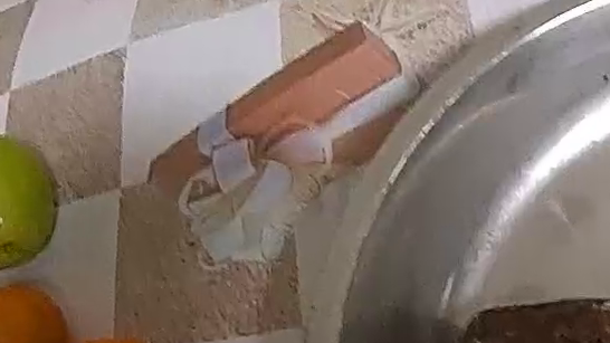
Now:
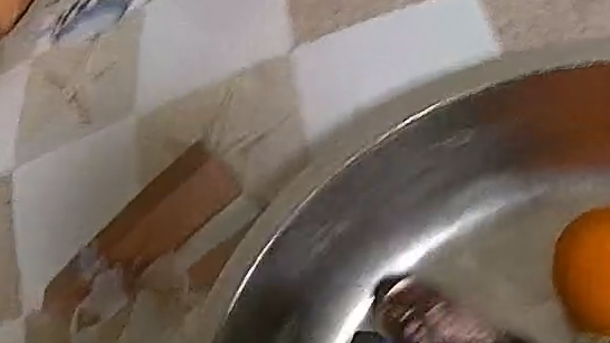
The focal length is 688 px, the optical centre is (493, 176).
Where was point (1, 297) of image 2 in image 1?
[94, 170]
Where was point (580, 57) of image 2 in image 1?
out of view
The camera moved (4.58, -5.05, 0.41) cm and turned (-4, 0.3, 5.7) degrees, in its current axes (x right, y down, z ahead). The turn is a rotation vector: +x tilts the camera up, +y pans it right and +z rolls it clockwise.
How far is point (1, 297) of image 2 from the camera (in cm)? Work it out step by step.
Same point in image 1: (94, 170)
Lens distortion: too large to triangulate
Estimated depth ≈ 21.5 cm
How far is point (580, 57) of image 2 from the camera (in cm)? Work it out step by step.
Same point in image 1: out of view, so can't triangulate
Estimated depth ≈ 18.3 cm
